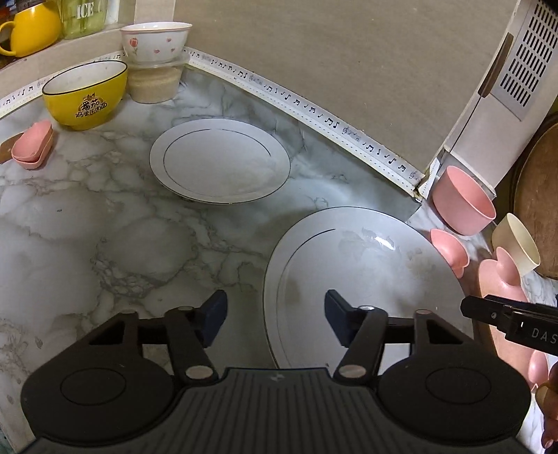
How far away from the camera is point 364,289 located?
0.751 ft

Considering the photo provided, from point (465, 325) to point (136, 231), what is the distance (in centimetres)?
30.6

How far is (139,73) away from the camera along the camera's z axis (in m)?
0.299

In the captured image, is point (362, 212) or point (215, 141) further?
point (215, 141)

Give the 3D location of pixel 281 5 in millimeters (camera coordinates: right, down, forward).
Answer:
(7, -274, 230)

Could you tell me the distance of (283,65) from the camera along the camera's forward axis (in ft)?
0.925

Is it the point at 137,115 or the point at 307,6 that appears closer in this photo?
the point at 307,6

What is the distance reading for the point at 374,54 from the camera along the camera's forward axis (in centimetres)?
21.0

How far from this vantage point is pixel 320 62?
25.2 cm

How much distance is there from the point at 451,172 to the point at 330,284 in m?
0.305

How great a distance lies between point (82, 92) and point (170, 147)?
0.139 meters

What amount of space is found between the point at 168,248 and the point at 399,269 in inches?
8.81

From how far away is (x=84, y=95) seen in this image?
0.217 metres

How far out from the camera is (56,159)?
231 millimetres

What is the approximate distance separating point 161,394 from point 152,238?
7.12 inches

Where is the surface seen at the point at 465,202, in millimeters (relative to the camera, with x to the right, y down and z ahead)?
(261, -40, 293)

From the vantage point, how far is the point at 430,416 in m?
0.038

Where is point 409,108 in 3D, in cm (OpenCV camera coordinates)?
(13.5, -12.5, 22.1)

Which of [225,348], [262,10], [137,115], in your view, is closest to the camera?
[225,348]

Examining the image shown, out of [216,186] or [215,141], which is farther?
[215,141]

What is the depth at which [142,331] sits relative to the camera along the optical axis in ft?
0.267

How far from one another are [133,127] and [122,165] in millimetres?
84

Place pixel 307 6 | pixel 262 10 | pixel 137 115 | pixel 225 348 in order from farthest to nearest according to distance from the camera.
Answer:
pixel 137 115 → pixel 262 10 → pixel 307 6 → pixel 225 348
